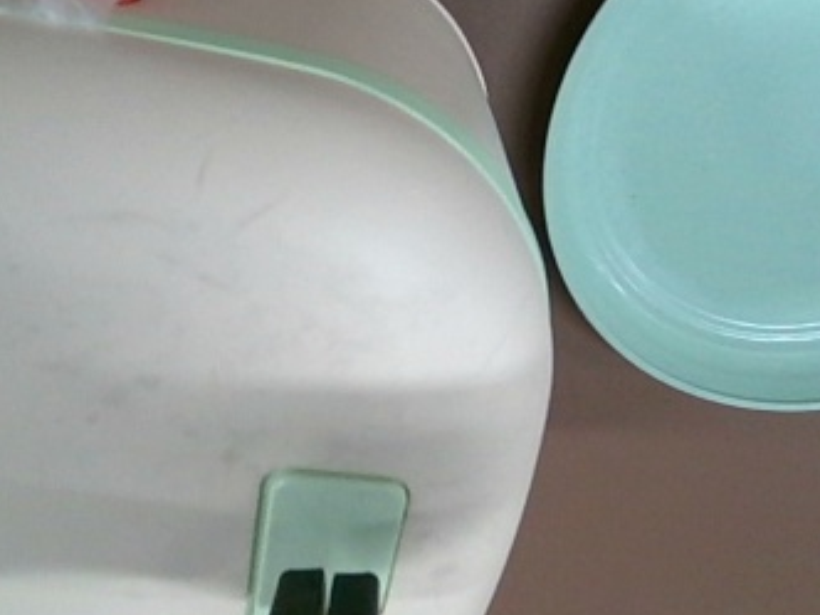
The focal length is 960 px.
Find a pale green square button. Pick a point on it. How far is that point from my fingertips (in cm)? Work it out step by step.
Where the fingertips would meet: at (338, 600), depth ≈ 15.5 cm
Pale green square button: at (339, 512), depth ≈ 16.6 cm
Ahead = object depth - fingertip depth = 16.6 - 15.5 = 1.1 cm
Right of the fingertips ≈ -0.1 cm
Down from the fingertips ≈ -1.2 cm
Distance = sqrt(ahead^2 + right^2 + down^2) = sqrt(1.1^2 + (-0.1)^2 + (-1.2)^2) = 1.6 cm
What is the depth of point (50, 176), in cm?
14.1
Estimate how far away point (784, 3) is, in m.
0.298
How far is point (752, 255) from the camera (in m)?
0.341
